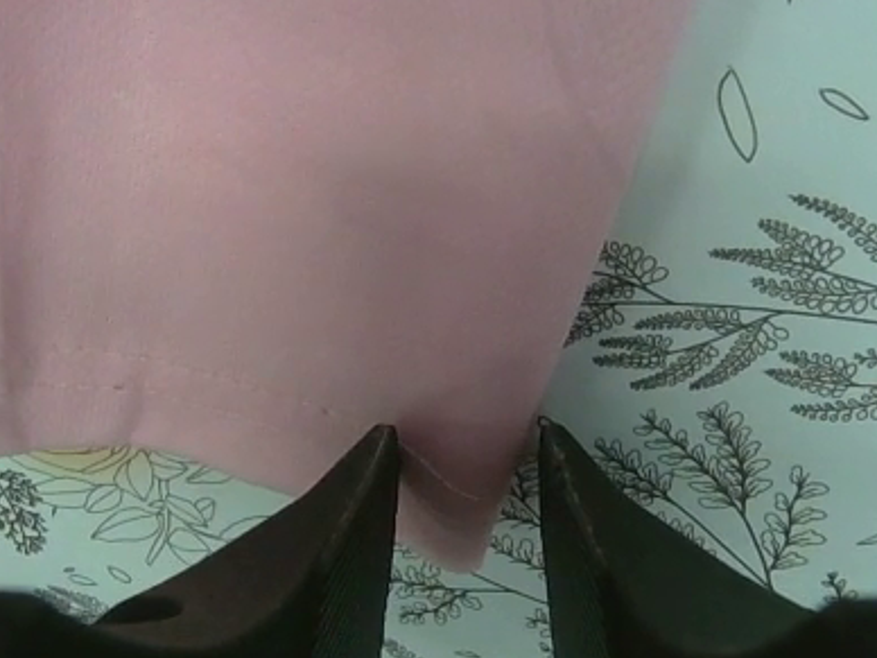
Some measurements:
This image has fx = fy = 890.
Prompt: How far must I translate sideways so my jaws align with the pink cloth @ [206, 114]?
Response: left 38 millimetres

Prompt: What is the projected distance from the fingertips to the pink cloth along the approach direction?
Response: 25 millimetres

